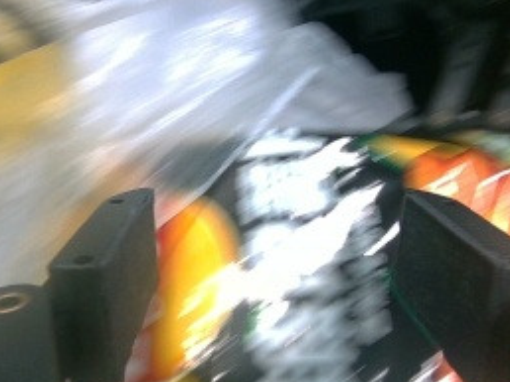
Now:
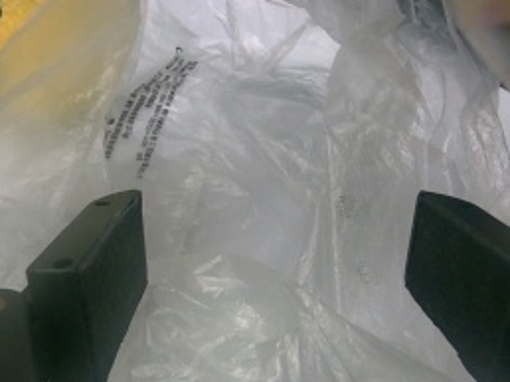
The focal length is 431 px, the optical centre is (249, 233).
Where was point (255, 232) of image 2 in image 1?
hidden
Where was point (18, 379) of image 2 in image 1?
on the gripper
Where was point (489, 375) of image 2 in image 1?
on the gripper
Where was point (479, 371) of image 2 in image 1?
on the gripper
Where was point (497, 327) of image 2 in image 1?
on the gripper
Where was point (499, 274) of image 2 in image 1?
on the gripper
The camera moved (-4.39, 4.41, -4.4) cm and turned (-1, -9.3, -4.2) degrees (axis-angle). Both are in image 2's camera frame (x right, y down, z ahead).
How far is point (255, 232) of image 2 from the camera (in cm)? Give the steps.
Match in image 1: hidden, so can't triangulate
Depth ≈ 20.8 cm
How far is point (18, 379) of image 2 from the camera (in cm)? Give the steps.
Match in image 1: it moves with the camera, so can't triangulate
Depth ≈ 5.7 cm
